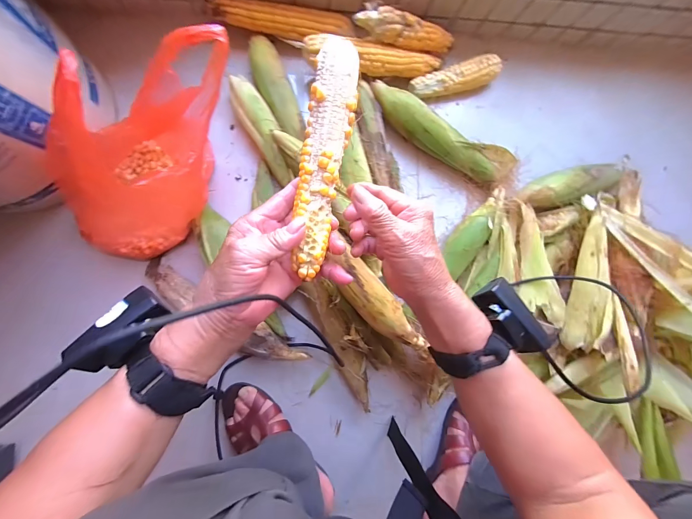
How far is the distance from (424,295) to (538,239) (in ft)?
1.088

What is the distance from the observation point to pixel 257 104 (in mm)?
418

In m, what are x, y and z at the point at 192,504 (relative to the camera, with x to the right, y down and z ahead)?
(-0.083, 0.132, 0.158)

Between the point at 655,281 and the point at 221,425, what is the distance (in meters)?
0.684

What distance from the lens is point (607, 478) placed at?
0.700 ft

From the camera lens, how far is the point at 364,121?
44.6cm

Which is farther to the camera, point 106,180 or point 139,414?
point 106,180

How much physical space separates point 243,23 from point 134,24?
199 millimetres

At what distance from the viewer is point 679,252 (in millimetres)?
420

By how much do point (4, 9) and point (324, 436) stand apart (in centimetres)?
63.8

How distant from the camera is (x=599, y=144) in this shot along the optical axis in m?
0.578

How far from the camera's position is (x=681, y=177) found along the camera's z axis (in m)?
0.713

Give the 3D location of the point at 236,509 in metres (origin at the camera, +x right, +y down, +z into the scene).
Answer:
(-0.062, 0.142, 0.166)

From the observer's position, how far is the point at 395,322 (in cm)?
40.3

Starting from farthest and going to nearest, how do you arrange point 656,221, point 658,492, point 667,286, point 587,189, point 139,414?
1. point 656,221
2. point 587,189
3. point 667,286
4. point 658,492
5. point 139,414

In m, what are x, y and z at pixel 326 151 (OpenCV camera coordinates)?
(-0.016, -0.089, 0.241)

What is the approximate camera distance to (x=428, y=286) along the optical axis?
245 millimetres

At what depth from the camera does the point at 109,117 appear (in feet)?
1.422

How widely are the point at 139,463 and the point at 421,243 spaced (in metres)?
0.271

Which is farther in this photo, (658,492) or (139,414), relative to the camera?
(658,492)

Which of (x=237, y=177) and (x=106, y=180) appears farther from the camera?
(x=237, y=177)

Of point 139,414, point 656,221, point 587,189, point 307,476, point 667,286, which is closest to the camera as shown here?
point 139,414

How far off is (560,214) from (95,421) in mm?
641
